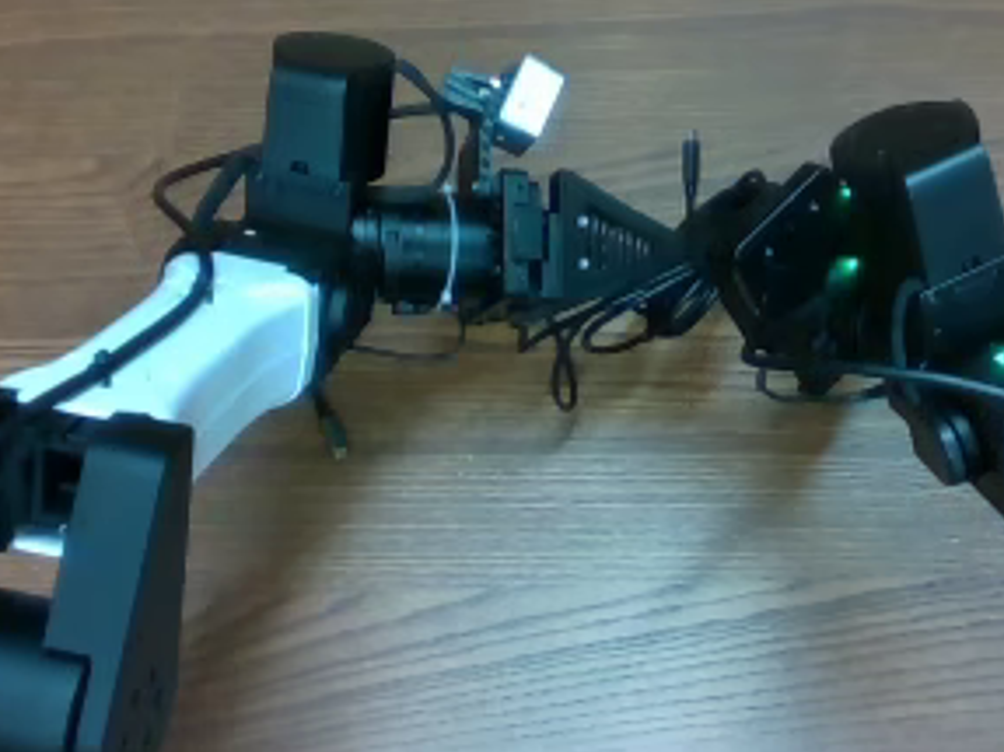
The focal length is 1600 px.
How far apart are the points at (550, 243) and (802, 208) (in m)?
0.12
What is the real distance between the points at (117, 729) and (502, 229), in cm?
34.7
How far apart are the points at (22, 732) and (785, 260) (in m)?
0.41
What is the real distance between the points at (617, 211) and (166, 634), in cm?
35.7
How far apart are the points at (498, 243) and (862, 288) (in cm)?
17.6
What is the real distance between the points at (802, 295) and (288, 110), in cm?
24.8
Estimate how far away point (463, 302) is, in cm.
79.9
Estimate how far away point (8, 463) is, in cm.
52.1
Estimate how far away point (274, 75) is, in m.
0.71
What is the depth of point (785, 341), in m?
0.76
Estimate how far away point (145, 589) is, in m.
0.48
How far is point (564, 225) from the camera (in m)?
0.78
